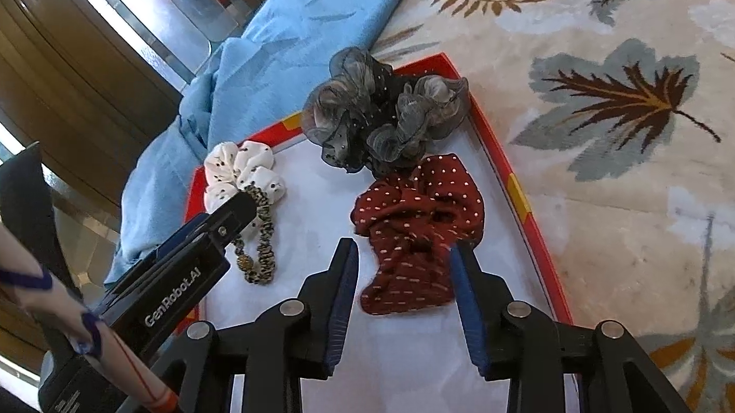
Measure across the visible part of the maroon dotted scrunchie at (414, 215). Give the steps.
True size: about 5.9 cm
Opposite edges: (369, 239), (483, 226)
Size in the image = sqrt((483 - 369)^2 + (239 - 226)^2) = 115 px
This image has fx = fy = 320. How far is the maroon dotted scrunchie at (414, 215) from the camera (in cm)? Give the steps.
Distance from the camera = focal length * true size / size in the image = 320 * 5.9 / 115 = 16.4 cm
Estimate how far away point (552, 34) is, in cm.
24.3
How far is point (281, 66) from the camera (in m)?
0.38
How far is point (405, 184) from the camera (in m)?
0.17
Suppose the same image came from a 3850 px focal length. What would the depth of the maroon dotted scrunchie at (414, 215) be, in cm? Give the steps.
Distance from the camera = focal length * true size / size in the image = 3850 * 5.9 / 115 = 197.5 cm
